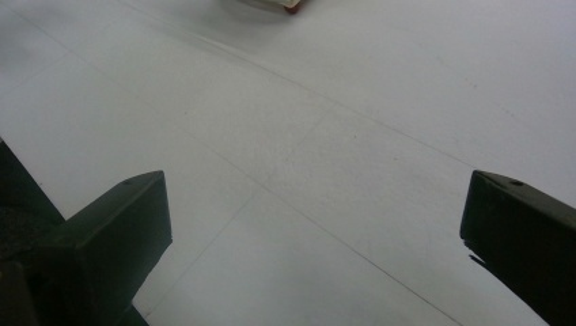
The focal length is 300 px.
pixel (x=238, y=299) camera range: 175mm
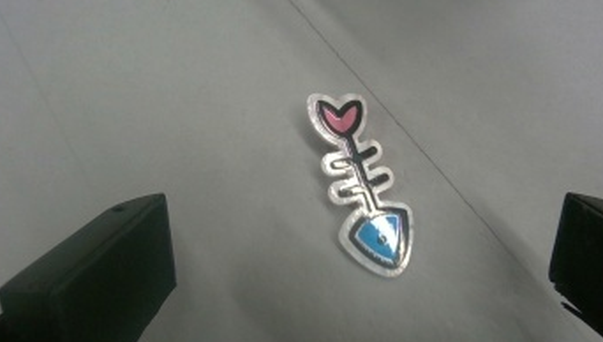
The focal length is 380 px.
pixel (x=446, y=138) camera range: 119mm
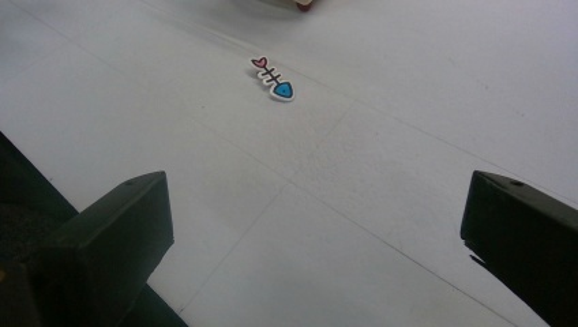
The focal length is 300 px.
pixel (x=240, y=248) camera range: 193mm
